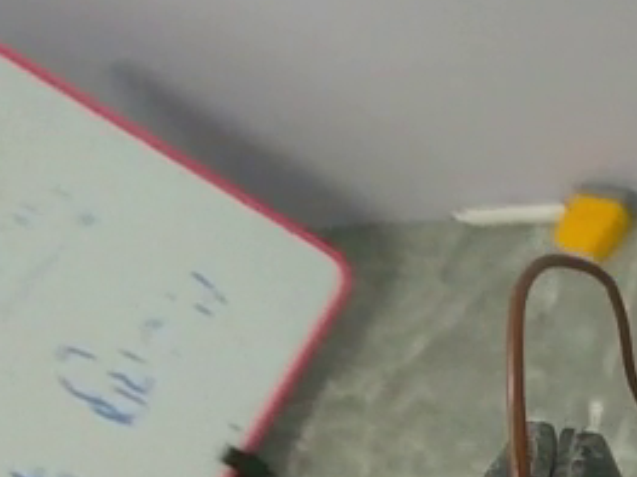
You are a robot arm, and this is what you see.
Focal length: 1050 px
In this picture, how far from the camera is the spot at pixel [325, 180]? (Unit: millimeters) 859
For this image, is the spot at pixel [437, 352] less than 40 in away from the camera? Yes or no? yes
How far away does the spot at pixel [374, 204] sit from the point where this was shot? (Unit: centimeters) 86.1
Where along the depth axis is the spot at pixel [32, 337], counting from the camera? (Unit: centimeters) 74.3
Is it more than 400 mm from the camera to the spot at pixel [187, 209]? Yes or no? yes
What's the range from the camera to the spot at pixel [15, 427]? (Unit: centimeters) 72.8
